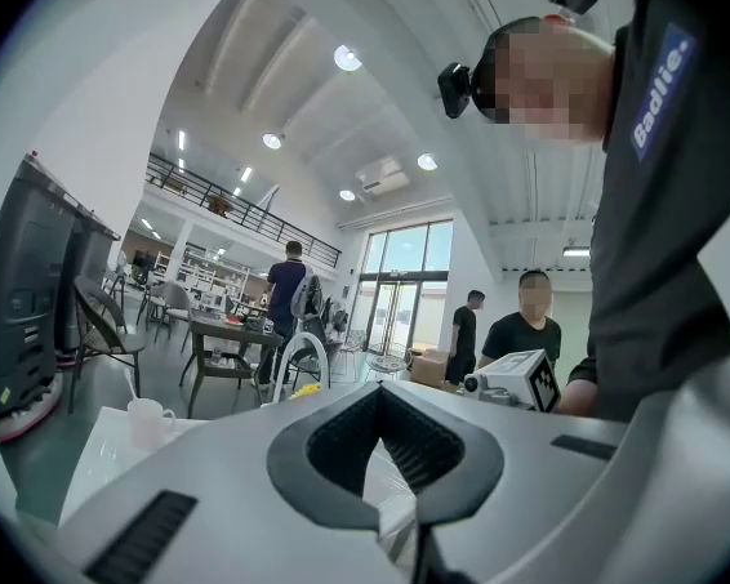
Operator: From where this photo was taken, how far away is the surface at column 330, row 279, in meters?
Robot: 7.202 m
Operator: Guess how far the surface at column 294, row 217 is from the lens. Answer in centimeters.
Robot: 624.4 cm
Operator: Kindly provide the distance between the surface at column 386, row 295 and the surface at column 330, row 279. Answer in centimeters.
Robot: 228.4 cm
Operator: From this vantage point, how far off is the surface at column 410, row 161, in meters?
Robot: 4.583 m
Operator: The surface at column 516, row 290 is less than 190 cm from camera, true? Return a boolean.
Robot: false
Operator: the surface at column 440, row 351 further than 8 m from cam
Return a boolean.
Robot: false
